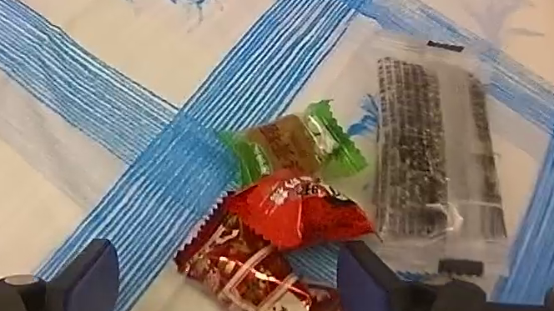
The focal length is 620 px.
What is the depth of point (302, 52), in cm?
23.0
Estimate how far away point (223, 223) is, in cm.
17.2
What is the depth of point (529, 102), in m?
0.236
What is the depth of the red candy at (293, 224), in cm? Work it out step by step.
Physical span ≈ 2.2 cm
Opposite edges: (278, 249), (320, 182)
Apparent span = √((320 − 278)² + (249 − 182)²) = 79 px
Distance from the camera = focal length × physical span ÷ apparent span = 620 × 2.2 ÷ 79 = 17.3 cm
